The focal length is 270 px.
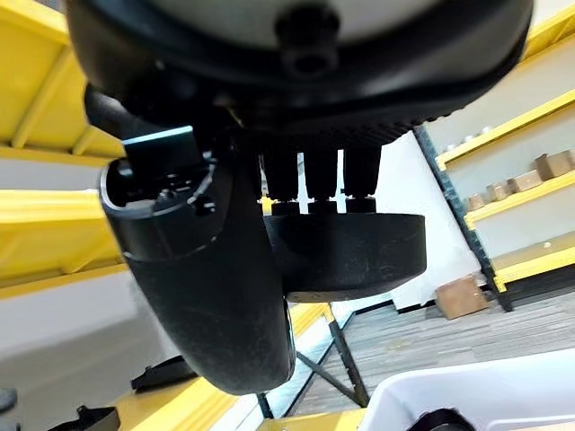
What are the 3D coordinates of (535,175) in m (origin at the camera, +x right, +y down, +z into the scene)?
(1.294, -0.257, 1.394)

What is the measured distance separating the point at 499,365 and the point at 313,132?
0.532 meters

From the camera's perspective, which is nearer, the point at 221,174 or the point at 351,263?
the point at 221,174

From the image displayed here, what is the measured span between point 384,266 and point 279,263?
0.035 metres

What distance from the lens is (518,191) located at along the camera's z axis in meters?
1.431

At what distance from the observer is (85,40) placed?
0.047 m

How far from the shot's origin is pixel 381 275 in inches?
3.54

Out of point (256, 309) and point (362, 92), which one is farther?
point (256, 309)

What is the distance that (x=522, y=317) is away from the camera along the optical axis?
52.41 inches

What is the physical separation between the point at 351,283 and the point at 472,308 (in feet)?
6.203

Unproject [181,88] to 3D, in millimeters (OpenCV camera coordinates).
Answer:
(-20, -26, 52)

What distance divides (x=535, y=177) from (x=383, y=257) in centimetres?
183.7

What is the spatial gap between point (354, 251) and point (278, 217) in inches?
1.09

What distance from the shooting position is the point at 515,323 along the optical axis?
130.7 centimetres

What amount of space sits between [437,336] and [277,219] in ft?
5.847

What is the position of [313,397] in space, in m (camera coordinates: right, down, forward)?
(0.137, 0.882, 1.380)

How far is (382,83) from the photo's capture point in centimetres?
5.1

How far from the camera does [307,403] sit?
134.5 centimetres

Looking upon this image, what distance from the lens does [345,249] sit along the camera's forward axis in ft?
0.290

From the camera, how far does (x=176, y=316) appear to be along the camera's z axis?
0.237 ft

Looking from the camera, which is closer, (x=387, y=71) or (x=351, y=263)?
(x=387, y=71)
